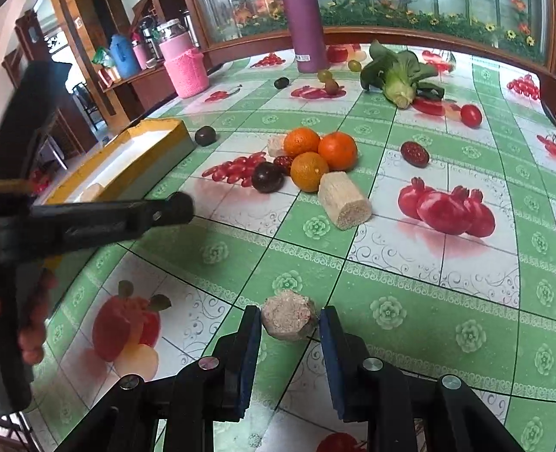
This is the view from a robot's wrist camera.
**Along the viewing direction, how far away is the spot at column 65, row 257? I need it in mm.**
It's 207 mm away.

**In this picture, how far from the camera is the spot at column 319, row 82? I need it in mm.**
That's 404 mm.

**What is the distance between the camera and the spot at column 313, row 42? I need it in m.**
Estimated at 0.404 m.

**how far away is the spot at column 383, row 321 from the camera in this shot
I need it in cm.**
The spot at column 383, row 321 sits about 14.2 cm away.

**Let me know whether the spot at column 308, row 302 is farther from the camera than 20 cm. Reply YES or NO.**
NO

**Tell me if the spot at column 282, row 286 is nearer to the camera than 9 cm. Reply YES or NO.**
NO

